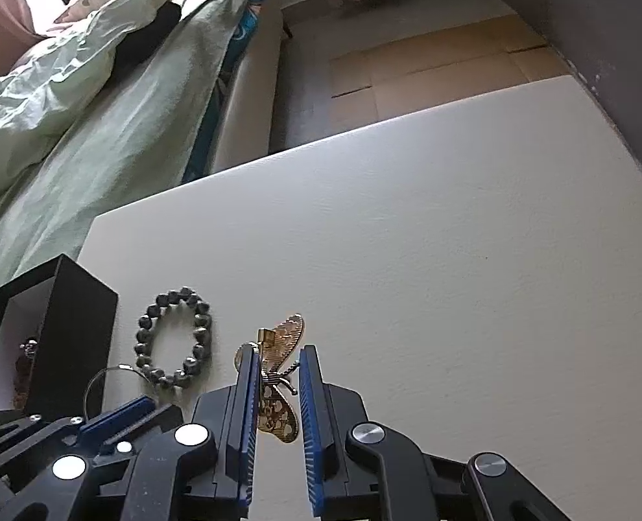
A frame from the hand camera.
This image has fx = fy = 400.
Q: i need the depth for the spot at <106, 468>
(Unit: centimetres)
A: Estimated at 6 centimetres.
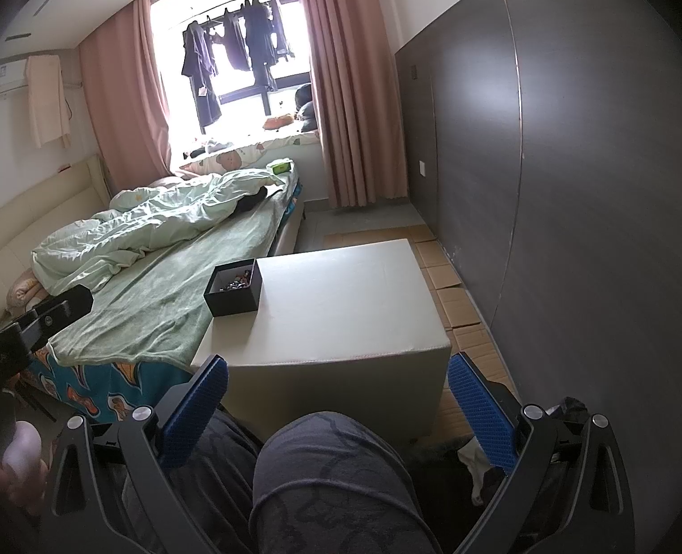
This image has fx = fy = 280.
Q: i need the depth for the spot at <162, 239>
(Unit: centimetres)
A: Estimated at 93 centimetres.
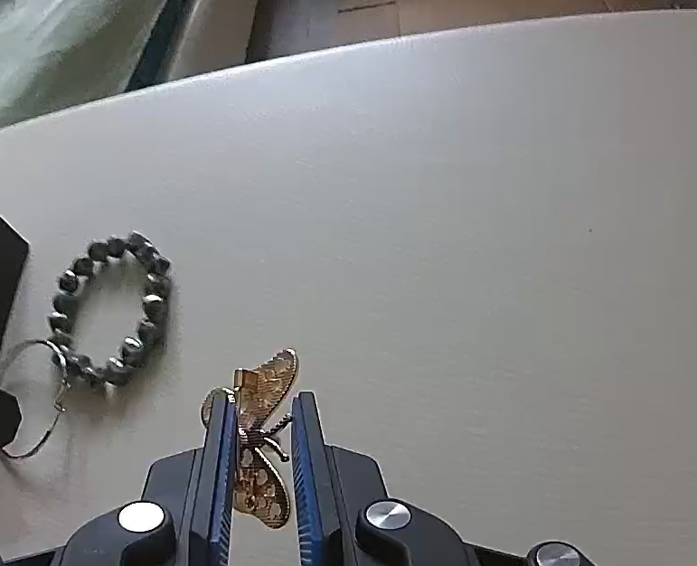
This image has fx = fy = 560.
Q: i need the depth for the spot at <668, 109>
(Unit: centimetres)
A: Estimated at 20 centimetres.
